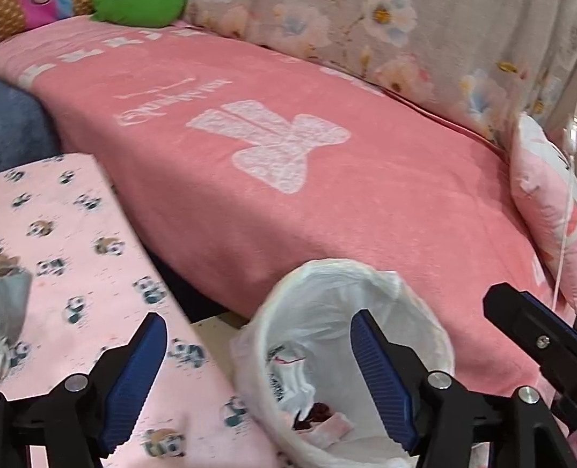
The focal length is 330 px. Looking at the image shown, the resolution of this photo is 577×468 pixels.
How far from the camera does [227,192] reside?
42.2 cm

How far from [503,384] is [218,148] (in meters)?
0.540

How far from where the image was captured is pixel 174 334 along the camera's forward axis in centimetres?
29.7

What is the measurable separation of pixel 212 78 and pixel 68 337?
59.6cm

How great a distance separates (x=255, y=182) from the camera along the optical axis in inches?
16.95

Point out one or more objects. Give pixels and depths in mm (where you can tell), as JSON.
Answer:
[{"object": "pink blanket", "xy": [306, 179], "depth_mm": 468}, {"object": "pink pillow", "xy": [553, 201]}, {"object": "white liner", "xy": [306, 301], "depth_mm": 407}, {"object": "panda-print pink cloth", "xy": [81, 254], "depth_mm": 322}]

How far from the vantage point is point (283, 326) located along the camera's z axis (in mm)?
448

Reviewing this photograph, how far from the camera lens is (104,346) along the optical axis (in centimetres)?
26.4

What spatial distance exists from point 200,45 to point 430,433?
1.002 metres

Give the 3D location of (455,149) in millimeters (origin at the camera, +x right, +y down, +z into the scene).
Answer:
(416, -205, 726)

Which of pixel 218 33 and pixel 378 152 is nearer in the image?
pixel 378 152

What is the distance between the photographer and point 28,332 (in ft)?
0.782

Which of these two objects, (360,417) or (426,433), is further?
(360,417)

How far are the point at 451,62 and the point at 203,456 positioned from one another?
973mm

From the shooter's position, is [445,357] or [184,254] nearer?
[445,357]

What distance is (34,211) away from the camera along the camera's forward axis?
1.105 feet

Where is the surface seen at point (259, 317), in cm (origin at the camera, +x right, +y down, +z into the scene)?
(-2.5, 7.4, 28.8)

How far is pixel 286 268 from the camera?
0.439m
